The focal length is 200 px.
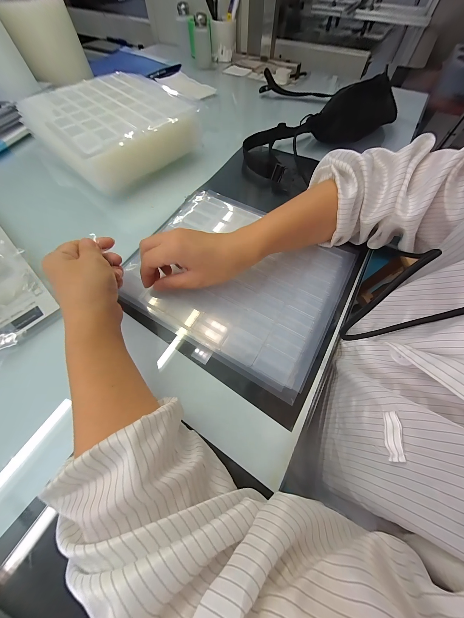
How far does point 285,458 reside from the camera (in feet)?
0.672

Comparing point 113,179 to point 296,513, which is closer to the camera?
point 296,513

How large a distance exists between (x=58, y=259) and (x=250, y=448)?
0.269 metres

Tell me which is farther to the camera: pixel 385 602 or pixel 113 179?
pixel 113 179

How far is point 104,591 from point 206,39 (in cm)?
127.4

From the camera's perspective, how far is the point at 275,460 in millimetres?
204

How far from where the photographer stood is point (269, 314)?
10.25 inches

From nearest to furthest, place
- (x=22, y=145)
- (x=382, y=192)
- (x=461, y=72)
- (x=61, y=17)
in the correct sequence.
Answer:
(x=382, y=192) < (x=22, y=145) < (x=61, y=17) < (x=461, y=72)

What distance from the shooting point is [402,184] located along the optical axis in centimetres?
22.6

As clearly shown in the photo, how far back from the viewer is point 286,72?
69.9cm

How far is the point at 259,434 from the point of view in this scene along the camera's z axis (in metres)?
0.215

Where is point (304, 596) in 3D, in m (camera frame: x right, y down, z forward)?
(0.034, 0.134, 0.094)

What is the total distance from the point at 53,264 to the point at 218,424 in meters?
0.227

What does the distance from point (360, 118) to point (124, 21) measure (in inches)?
64.10

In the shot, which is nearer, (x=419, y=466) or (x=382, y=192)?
(x=419, y=466)

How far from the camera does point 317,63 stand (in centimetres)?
72.7

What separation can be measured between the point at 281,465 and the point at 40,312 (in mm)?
343

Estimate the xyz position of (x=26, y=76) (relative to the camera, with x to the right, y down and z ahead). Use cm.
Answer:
(-55.3, -62.6, 54.9)

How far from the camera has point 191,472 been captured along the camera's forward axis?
145 millimetres

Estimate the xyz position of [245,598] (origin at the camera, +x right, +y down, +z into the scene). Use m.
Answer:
(0.006, 0.130, 0.091)

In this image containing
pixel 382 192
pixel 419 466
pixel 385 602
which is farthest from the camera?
pixel 382 192

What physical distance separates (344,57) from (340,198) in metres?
0.982

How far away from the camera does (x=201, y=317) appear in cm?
25.8
